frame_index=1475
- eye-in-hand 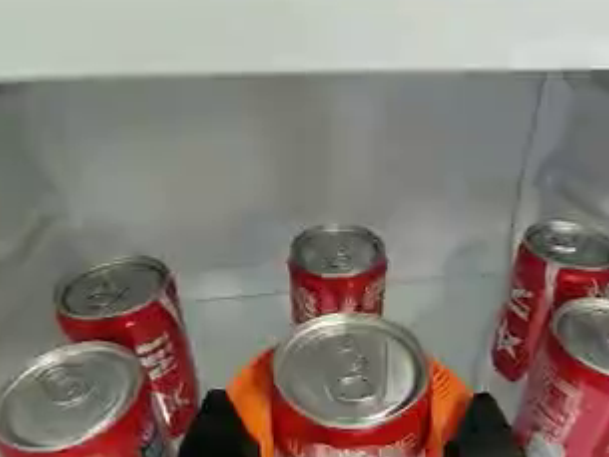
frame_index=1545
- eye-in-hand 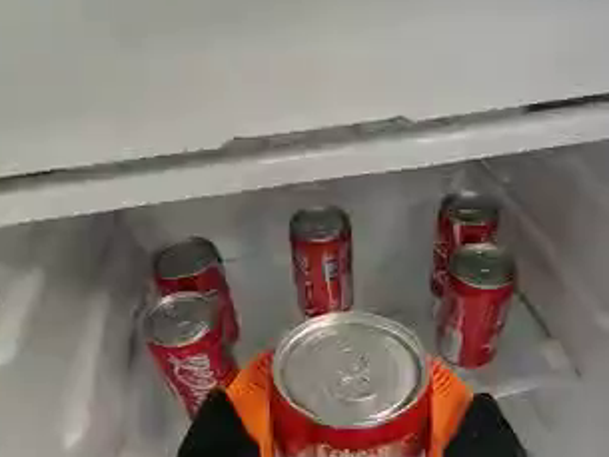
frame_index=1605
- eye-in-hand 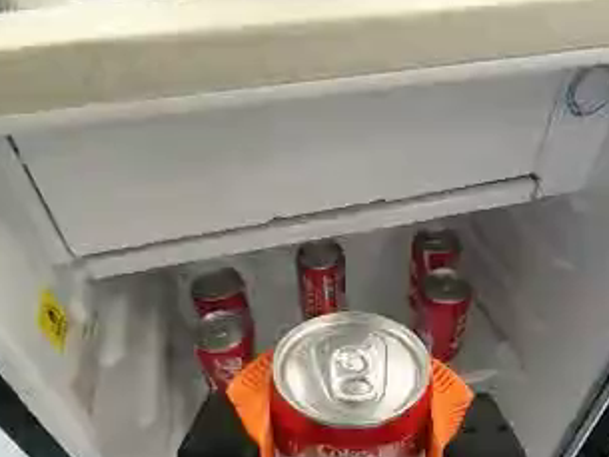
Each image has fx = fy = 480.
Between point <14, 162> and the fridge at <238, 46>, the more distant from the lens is point <14, 162>.
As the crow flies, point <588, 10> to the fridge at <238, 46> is 148 mm.
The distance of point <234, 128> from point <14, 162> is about 114 mm.
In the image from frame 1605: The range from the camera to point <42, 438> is 291 mm.
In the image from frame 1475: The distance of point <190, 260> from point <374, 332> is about 280 mm.
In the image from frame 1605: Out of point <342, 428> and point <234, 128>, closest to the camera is point <342, 428>.
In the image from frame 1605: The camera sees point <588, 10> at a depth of 204 mm.
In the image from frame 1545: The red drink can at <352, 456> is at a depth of 141 mm.
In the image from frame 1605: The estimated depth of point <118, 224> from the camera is 311 mm.
